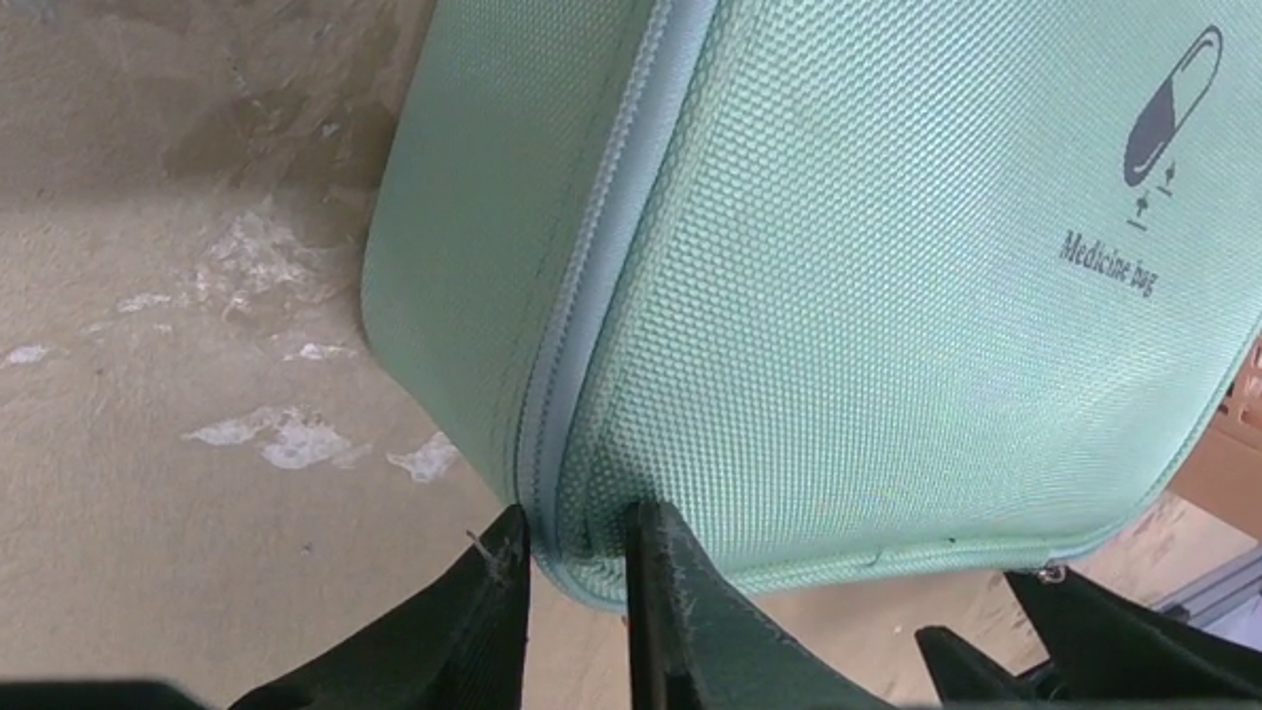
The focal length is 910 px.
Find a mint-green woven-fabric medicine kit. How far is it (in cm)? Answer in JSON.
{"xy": [889, 126], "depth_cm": 14.8}
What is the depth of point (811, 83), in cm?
13.6
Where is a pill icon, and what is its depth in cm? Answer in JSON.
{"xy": [1169, 107], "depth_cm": 19.2}
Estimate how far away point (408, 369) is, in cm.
18.7
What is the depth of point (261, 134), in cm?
18.0
